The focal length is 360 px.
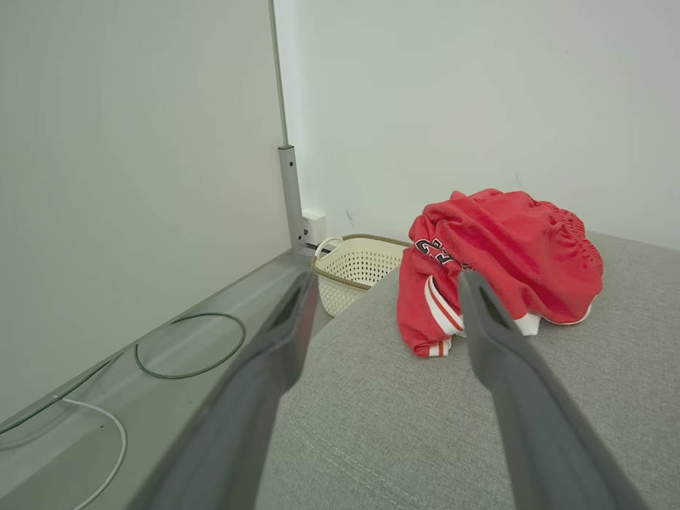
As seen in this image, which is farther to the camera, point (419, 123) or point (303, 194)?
point (303, 194)

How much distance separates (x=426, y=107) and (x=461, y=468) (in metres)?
0.663

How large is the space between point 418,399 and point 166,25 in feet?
2.347

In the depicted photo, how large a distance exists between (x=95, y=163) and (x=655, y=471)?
76.0 cm

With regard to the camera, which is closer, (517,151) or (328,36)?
(517,151)

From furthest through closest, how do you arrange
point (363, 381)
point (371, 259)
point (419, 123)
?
point (371, 259) → point (419, 123) → point (363, 381)

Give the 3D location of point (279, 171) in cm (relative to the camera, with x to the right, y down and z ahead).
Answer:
(-15.0, -21.0, 91.6)

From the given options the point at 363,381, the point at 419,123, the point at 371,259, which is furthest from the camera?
the point at 371,259

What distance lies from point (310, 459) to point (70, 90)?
0.622 meters

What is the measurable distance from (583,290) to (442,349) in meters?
0.124

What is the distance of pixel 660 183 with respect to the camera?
0.501 metres

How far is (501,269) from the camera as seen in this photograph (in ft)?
0.863

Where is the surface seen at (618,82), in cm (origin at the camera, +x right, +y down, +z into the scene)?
(43.2, -27.0, 49.2)

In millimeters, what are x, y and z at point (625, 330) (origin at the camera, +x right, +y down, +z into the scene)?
(235, 63, 268)

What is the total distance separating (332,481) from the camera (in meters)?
0.206

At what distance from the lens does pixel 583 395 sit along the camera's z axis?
8.97 inches

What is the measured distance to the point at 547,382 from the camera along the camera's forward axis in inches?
2.56

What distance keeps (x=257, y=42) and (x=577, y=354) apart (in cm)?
82.0

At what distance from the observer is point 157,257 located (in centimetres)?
72.8

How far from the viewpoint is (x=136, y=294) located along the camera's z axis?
71.2 cm

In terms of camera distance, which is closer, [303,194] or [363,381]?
[363,381]

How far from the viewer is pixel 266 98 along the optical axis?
0.825 m

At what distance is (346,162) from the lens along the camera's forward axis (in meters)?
0.877
